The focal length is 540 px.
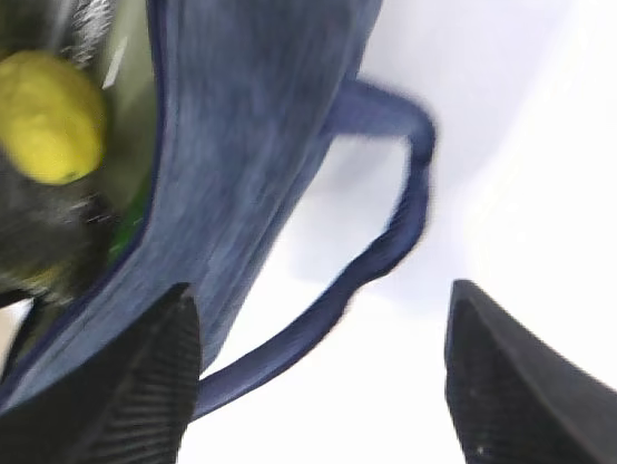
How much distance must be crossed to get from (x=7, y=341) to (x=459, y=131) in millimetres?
360

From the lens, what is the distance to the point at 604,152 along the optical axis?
0.294m

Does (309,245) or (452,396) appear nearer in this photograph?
(452,396)

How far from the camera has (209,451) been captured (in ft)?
1.206

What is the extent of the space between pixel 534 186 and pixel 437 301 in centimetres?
8.6

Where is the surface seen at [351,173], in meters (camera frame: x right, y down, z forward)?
(0.027, -0.036, 0.338)

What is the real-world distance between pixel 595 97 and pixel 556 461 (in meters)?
0.279

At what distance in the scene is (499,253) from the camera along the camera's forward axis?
0.311 meters

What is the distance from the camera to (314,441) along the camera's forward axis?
0.345m

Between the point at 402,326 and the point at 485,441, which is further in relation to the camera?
the point at 402,326

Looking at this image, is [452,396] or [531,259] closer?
[452,396]

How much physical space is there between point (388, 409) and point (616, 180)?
0.600 ft

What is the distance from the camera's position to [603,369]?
0.967 ft

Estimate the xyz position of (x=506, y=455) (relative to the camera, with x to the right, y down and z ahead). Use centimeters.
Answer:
(3.1, 3.4, 8.6)

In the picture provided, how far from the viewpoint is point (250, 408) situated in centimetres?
35.9

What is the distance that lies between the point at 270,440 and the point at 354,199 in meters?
0.161

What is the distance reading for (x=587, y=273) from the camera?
0.297 metres

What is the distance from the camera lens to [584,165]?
297 millimetres

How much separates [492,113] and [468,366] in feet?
0.795

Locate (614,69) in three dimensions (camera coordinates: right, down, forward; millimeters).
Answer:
(167, -89, 292)

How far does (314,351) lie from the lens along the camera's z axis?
347 millimetres
